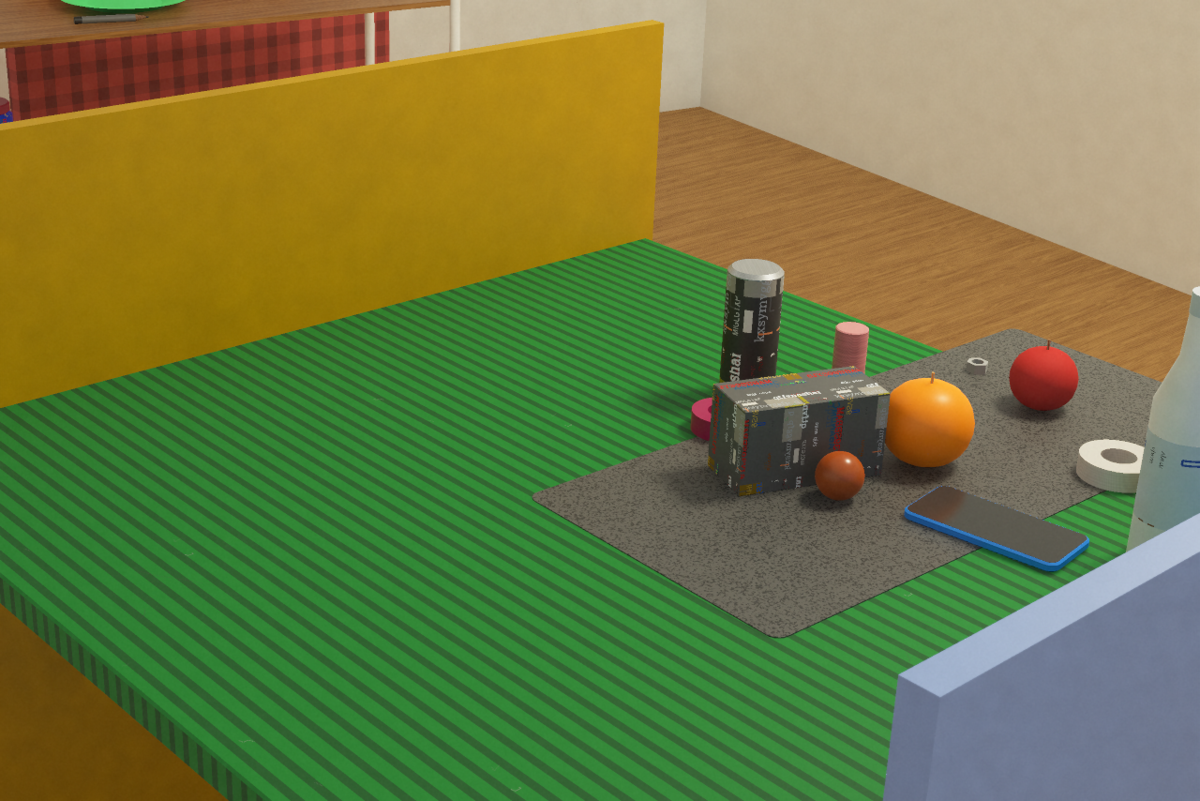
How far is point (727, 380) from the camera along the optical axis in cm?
172.9

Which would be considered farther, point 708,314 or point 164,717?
point 708,314

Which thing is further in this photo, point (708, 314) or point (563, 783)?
point (708, 314)

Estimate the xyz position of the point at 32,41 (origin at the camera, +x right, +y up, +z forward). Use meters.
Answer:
(-0.813, 0.513, 2.620)

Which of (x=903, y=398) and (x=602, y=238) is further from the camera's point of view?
(x=602, y=238)

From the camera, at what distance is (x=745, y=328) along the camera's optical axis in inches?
66.91

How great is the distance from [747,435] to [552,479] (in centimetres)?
17.4

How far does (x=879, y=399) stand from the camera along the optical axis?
1.58m

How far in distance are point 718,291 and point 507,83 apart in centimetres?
32.4

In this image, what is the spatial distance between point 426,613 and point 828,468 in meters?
0.38

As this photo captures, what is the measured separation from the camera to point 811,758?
1.21 metres

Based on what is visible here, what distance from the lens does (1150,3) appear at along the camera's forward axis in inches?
163.85

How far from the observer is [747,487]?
1560 mm

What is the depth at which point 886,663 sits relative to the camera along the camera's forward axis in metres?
1.33

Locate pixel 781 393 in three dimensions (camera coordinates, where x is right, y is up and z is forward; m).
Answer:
(0.155, 0.006, 1.567)

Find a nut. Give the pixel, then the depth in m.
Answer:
(977, 366), 1.827 m

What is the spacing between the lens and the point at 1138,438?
67.10 inches

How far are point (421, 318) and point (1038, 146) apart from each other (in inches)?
116.31
